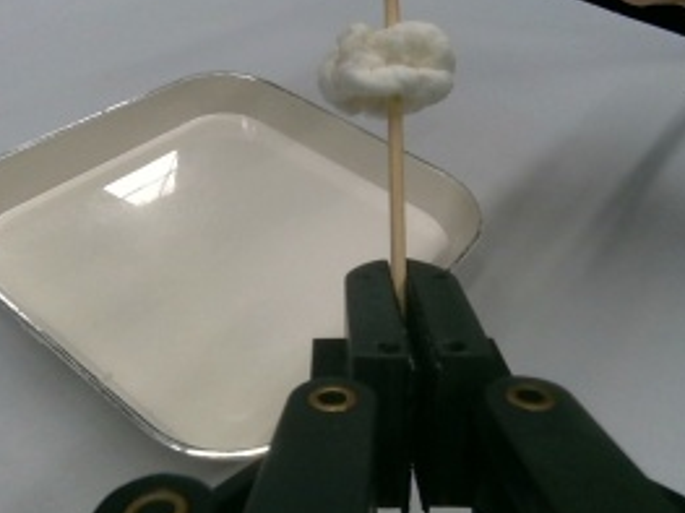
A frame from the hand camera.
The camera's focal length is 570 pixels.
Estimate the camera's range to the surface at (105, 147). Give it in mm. 227 mm
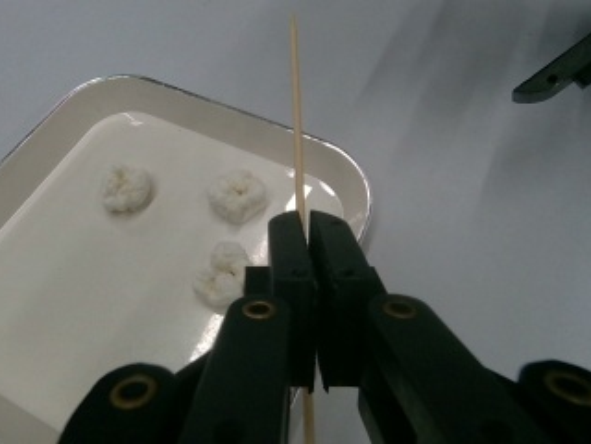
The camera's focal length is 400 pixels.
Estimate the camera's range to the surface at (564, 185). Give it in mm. 190 mm
